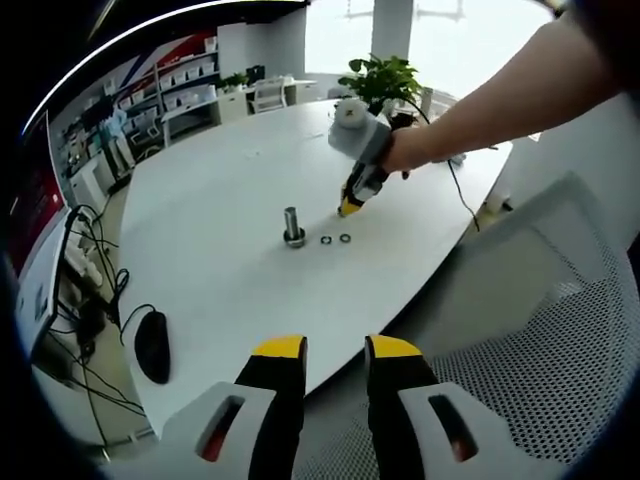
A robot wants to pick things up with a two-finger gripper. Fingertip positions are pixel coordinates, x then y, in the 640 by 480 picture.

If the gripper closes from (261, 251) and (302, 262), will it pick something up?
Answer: No

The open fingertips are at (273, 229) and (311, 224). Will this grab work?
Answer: Yes

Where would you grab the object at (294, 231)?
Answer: [[279, 229], [304, 222]]

